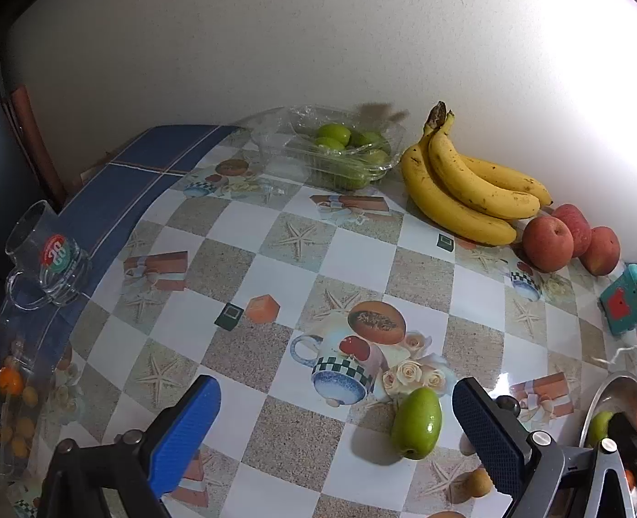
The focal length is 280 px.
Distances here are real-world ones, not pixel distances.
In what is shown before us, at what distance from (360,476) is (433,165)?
1.065ft

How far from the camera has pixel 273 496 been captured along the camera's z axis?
0.501 feet

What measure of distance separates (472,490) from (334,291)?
220mm

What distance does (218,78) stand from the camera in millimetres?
411

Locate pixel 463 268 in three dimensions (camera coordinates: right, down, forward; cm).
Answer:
(15.7, 0.7, 27.7)

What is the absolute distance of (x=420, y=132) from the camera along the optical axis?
14.81 inches

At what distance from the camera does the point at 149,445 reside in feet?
0.189

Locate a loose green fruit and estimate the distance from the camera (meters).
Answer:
[416, 424], 0.162 meters

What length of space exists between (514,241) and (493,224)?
69mm

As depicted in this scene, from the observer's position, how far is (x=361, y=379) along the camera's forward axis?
0.213 m

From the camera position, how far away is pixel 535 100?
25.8 cm

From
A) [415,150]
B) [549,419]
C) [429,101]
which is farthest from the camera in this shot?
[429,101]

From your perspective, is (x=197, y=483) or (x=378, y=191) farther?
(x=378, y=191)

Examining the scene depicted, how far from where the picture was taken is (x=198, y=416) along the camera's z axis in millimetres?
83

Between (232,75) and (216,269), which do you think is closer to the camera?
(216,269)

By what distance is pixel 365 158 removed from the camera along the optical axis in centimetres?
31.9

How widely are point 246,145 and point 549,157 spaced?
47.5cm

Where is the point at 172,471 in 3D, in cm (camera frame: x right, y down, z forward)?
(-4.7, 6.2, 5.8)

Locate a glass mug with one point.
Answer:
(51,261)
